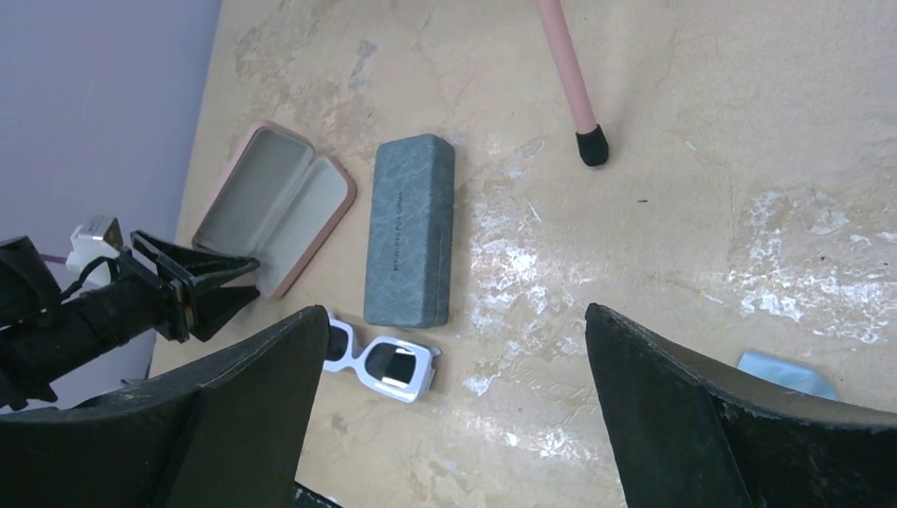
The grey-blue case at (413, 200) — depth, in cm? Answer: 37.7 centimetres from the camera.
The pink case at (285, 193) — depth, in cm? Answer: 51.0 centimetres from the camera.
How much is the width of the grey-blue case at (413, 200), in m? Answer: I'd say 0.071 metres.
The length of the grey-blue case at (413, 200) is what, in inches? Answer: I'd say 6.2 inches.
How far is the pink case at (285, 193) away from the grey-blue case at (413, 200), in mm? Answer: Roughly 207 millimetres in a straight line.
